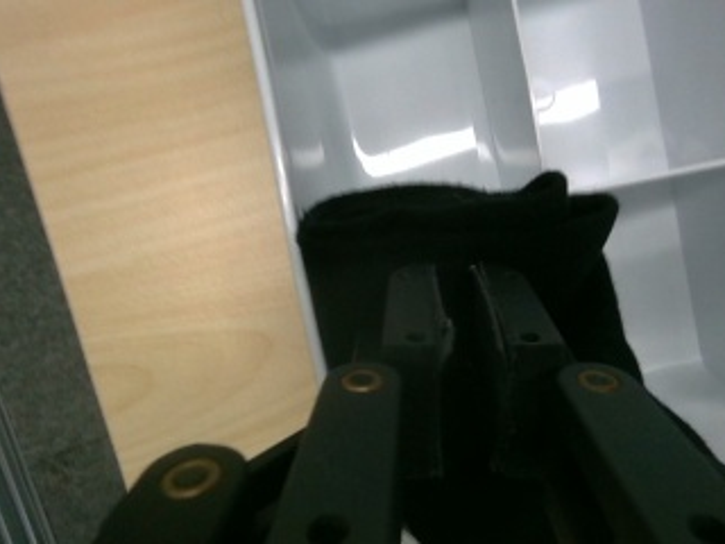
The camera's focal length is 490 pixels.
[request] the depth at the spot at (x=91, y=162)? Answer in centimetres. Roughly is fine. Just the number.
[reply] 19
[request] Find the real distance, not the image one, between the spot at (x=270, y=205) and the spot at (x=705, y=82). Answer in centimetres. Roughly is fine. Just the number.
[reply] 15
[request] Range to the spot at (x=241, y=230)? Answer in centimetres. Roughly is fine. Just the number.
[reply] 19
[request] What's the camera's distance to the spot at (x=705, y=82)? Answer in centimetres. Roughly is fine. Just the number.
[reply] 14
